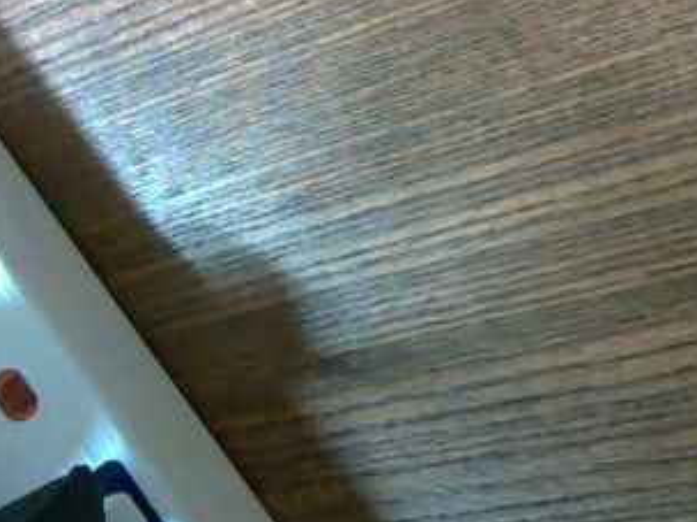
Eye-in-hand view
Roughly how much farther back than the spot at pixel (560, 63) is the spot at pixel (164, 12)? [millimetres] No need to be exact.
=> 23 millimeters
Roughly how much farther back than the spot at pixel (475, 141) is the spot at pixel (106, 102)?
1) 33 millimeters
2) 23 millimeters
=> 2)
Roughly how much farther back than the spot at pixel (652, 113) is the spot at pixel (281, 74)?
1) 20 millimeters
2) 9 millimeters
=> 1)
